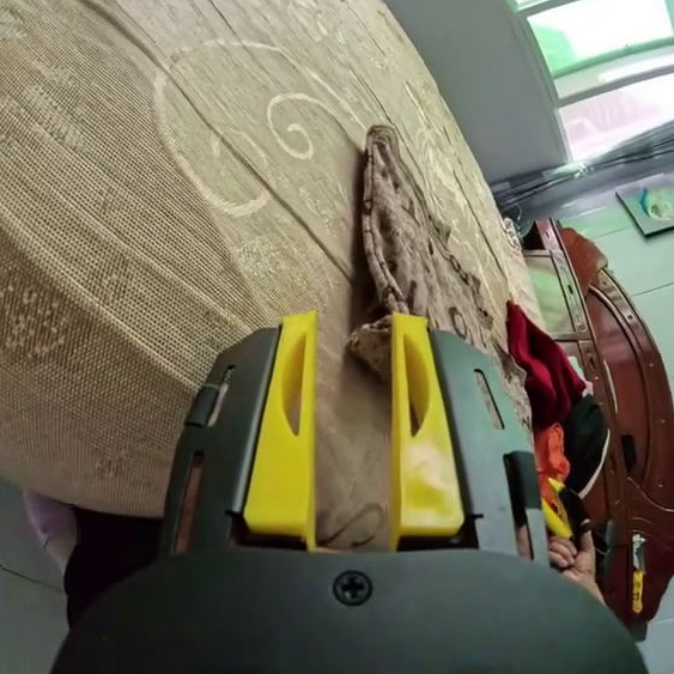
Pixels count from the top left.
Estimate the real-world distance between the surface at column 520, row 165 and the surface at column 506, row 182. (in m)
0.2 metres
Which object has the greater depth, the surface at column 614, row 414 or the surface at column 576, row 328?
the surface at column 576, row 328
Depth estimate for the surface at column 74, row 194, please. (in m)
0.1 metres
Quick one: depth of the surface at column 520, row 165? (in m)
2.2 metres
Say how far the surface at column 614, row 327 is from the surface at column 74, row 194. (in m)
2.2 metres
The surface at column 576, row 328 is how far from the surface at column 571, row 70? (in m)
1.9 metres
